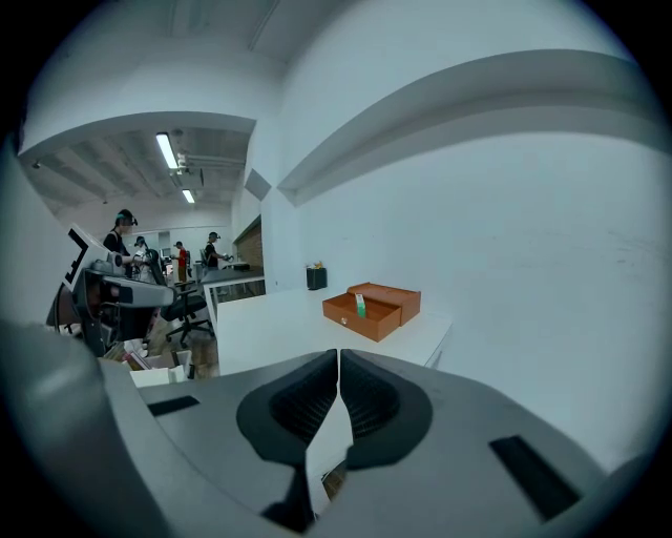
Which is the more faraway one, the point at 382,286 or the point at 465,159? Answer: point at 382,286
depth from camera for the point at 420,146
(Unit: millimetres) Number only. Answer: 456
Tell me how far it is between the point at 420,146 and the point at 406,227. (Unit: millimetres) Number only. Answer: 313
Which of the point at 406,227 and the point at 242,291 is at the front, depth-wise? Answer: point at 406,227
So is the point at 246,227 further from the camera than 4000mm, would you say? Reply YES or NO. Answer: NO
What's the depth to the point at 246,181? (Unit: millimetres) Number only. Answer: 1234
